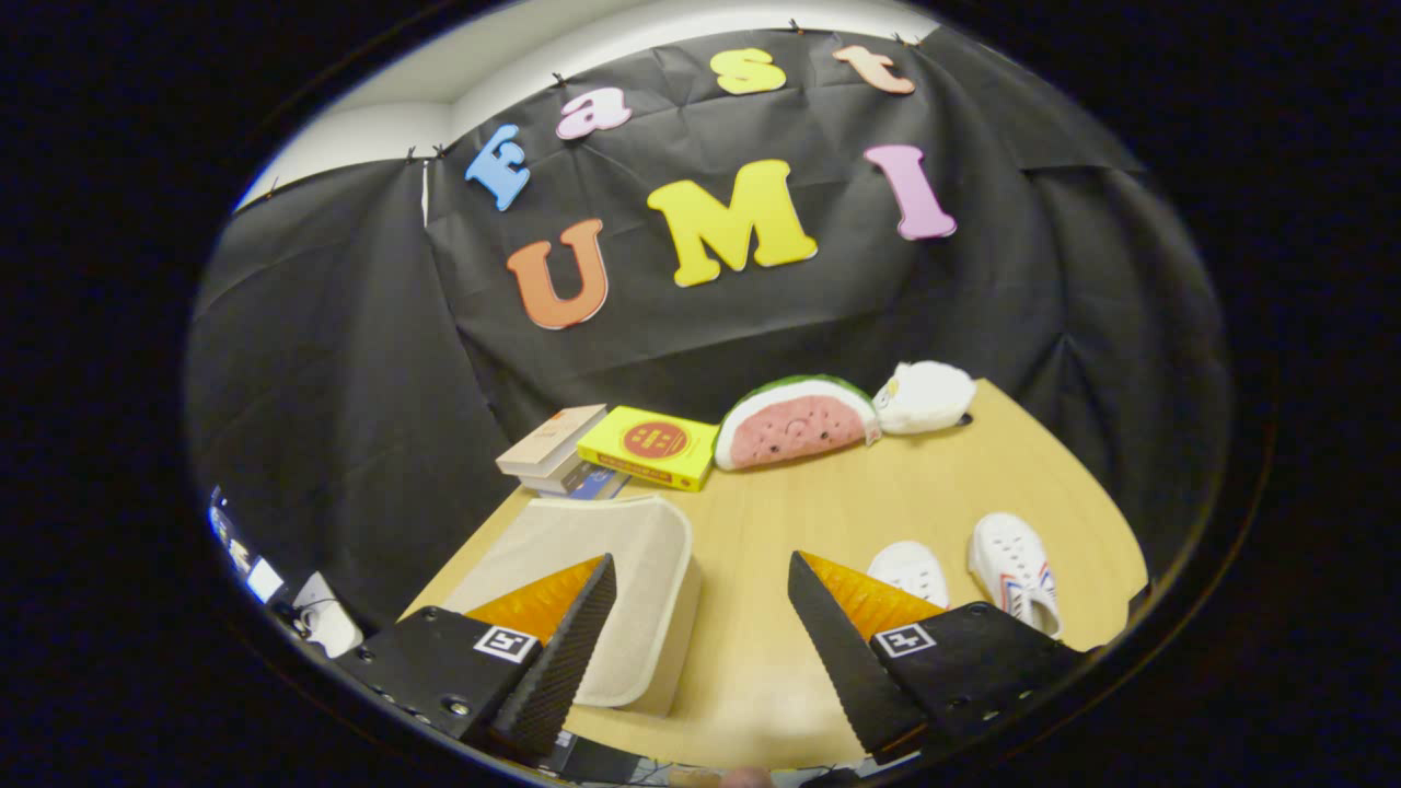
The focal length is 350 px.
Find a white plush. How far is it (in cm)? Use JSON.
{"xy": [922, 401], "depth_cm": 53.7}
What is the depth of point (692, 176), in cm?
73.9
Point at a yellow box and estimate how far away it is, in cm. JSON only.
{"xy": [649, 444], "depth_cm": 67.8}
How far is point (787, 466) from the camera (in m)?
0.627
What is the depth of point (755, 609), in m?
0.333
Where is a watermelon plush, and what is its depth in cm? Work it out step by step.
Pixel: (805, 414)
Edges: (719, 431), (870, 403)
Apparent size = sqrt((870 - 719)^2 + (431 - 403)^2) = 154 px
True size ≈ 28.2 cm
Depth = focal length * true size / apparent size = 350 * 28.2 / 154 = 64.1 cm
